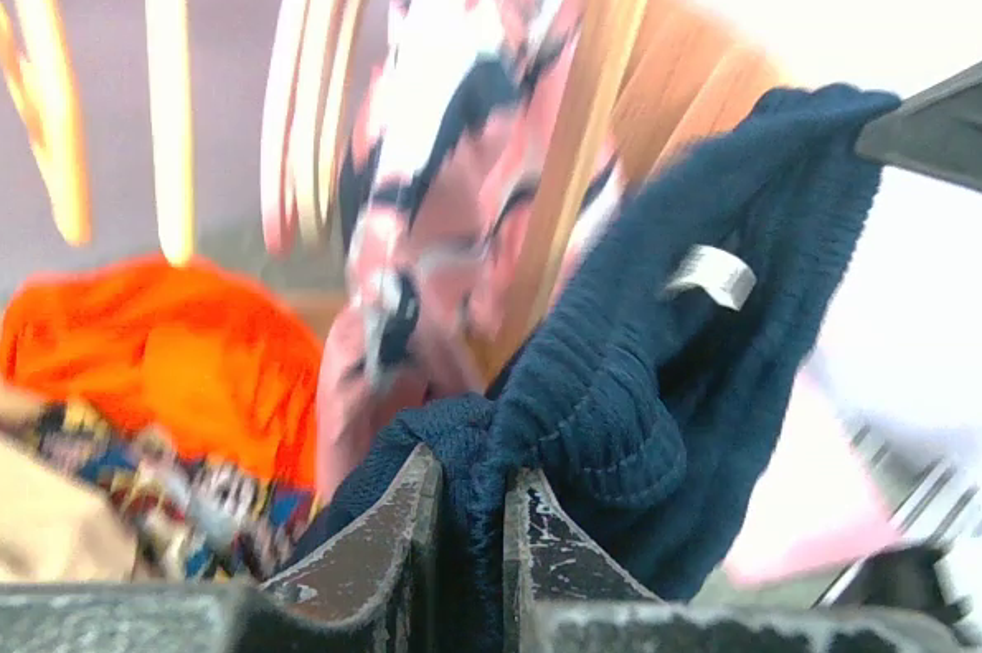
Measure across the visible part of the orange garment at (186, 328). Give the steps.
Actual size: about 15.1 cm
Endpoints: (148, 424), (212, 265)
Apparent size = sqrt((212 - 148)^2 + (424 - 265)^2) = 171 px
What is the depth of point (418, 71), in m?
0.280
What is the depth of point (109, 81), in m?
0.622
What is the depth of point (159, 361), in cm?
57.0
